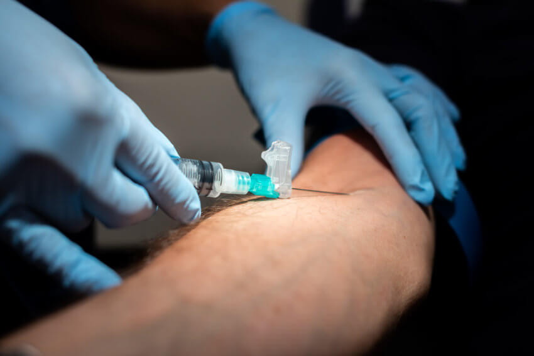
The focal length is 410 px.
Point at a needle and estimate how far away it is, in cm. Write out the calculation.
Position in the image: (320, 191)
Edge pixels: (291, 188), (349, 194)
Size in the image = √((349 - 291)² + (194 - 188)²) = 58 px
True size ≈ 3.1 cm
Depth = focal length · true size / size in the image = 410 · 3.1 / 58 = 21.9 cm
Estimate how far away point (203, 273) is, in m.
0.139
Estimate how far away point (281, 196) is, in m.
0.205
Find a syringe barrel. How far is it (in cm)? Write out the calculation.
Position in the image: (213, 178)
Edge pixels: (178, 167), (249, 188)
Size in the image = √((249 - 178)² + (188 - 167)²) = 74 px
True size ≈ 3.6 cm
Depth = focal length · true size / size in the image = 410 · 3.6 / 74 = 19.9 cm
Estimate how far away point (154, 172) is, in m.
0.180
